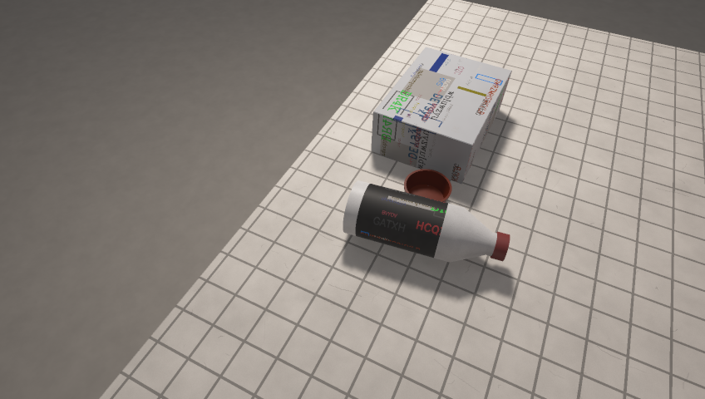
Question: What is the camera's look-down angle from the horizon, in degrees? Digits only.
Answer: 49

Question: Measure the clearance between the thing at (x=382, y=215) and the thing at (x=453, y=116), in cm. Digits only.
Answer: 7.7

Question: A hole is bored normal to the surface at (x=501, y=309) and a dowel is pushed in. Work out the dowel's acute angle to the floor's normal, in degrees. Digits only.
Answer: 0

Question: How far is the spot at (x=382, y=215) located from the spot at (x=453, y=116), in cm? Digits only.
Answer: 18.1

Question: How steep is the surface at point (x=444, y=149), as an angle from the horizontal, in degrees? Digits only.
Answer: 90

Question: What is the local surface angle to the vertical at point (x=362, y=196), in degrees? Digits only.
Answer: 78

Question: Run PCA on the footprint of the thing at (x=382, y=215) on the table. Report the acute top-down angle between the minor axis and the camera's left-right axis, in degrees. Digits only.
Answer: 72

